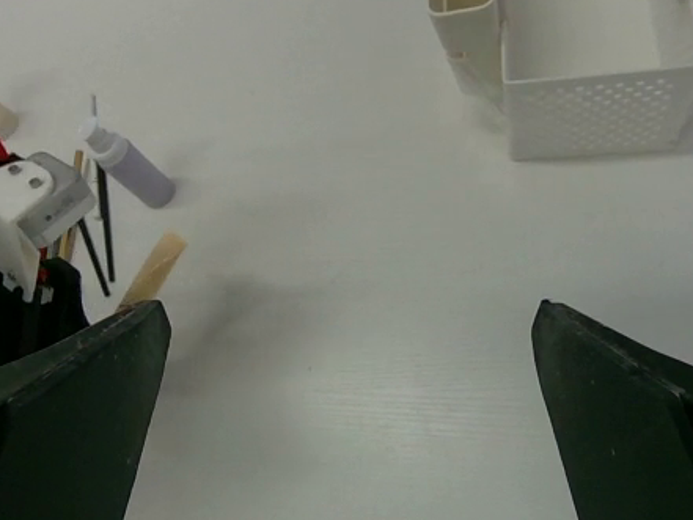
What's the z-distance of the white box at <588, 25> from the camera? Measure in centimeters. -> approx. 50.1 cm
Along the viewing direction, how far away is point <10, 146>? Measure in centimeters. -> approx. 63.7 cm
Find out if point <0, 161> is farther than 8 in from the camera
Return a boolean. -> true
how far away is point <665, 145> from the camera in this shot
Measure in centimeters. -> approx. 43.8 cm
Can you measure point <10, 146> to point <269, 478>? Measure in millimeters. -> approx. 447 mm
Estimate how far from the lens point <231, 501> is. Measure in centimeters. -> approx. 44.2 cm
